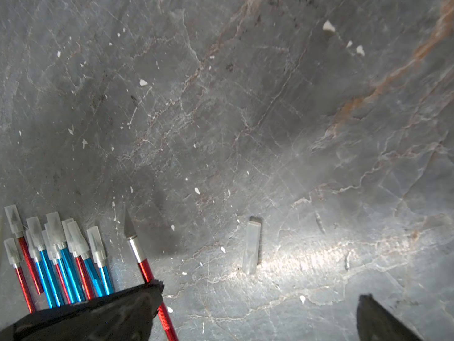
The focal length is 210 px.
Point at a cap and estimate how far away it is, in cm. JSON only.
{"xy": [98, 252], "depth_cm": 25.5}
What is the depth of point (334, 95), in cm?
13.8
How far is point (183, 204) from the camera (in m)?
0.20
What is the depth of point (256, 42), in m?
0.15
